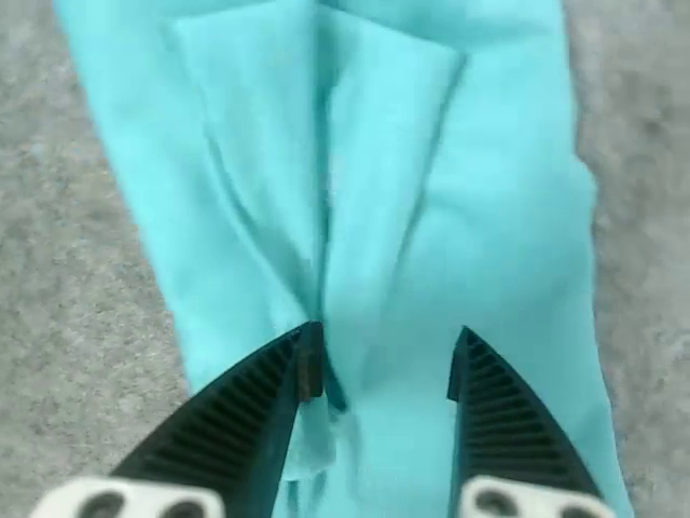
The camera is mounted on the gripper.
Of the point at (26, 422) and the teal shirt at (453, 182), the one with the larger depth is the point at (26, 422).
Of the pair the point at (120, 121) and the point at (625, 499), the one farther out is the point at (625, 499).
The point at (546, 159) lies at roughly 13.3 cm from the camera.
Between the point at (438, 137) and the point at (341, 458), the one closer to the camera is the point at (438, 137).
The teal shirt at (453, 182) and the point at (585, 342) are 6.6 cm apart.
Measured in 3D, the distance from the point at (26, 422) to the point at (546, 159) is 18.2 cm.
